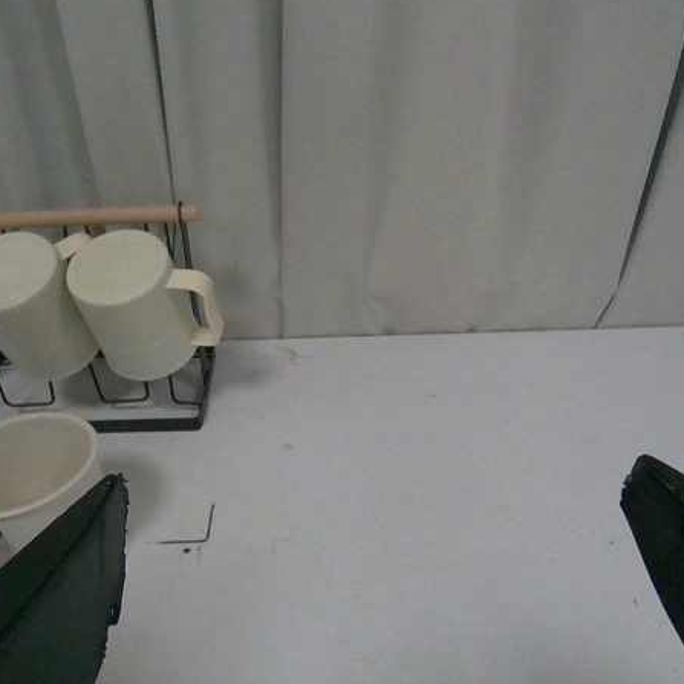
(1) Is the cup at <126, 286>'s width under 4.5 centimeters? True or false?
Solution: false
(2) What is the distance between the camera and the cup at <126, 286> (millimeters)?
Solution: roughly 429 millimeters
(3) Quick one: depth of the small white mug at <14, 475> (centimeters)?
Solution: roughly 40.7 centimeters
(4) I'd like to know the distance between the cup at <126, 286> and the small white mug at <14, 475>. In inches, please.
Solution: roughly 5.8 inches
